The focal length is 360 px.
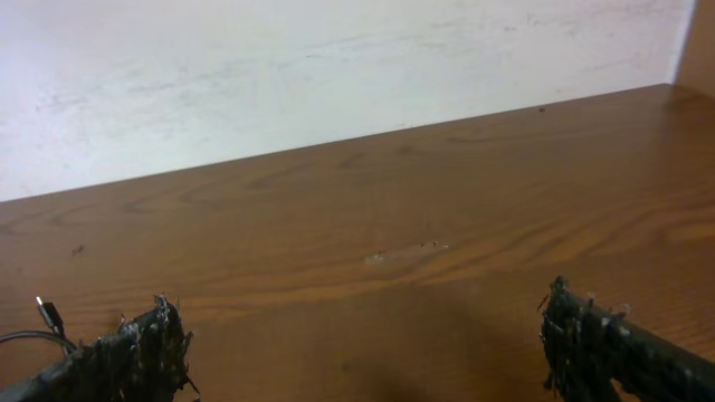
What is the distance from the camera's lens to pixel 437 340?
0.27 metres

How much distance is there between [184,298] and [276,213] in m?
0.15

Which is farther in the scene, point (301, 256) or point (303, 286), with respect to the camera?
point (301, 256)

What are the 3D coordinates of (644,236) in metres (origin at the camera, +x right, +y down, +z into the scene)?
(0.262, 0.033, 0.325)

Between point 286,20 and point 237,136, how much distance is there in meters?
0.20

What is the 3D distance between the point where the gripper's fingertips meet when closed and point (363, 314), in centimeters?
21.8

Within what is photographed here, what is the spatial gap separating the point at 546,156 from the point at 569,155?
0.03 m

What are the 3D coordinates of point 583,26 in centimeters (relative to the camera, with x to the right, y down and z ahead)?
(34.9, -26.3, 54.6)

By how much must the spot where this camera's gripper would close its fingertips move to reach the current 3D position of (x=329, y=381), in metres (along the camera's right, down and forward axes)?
(-0.018, 0.096, 0.164)

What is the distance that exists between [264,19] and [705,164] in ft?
1.87

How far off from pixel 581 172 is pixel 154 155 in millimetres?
629

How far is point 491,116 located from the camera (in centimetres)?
59.8

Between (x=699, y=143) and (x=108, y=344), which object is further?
(x=699, y=143)

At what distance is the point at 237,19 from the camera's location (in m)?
0.51

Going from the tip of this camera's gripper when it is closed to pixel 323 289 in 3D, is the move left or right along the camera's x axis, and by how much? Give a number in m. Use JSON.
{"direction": "left", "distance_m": 0.028}

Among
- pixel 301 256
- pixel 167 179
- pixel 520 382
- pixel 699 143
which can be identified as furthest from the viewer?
pixel 167 179

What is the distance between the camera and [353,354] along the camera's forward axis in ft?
0.90

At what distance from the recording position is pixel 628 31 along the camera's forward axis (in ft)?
1.82

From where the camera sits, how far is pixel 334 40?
53.2 cm

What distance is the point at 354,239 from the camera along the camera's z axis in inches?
15.32

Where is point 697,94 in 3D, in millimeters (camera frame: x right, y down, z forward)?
(521, -159, 546)

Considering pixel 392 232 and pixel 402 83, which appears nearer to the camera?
pixel 392 232

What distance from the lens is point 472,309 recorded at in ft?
0.95

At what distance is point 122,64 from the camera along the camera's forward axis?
0.53 meters

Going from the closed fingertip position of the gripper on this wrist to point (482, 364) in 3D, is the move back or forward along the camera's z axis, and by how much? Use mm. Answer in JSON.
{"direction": "forward", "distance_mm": 156}

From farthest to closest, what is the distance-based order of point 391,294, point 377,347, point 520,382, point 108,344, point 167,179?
1. point 167,179
2. point 391,294
3. point 377,347
4. point 520,382
5. point 108,344

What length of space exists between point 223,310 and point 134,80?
408mm
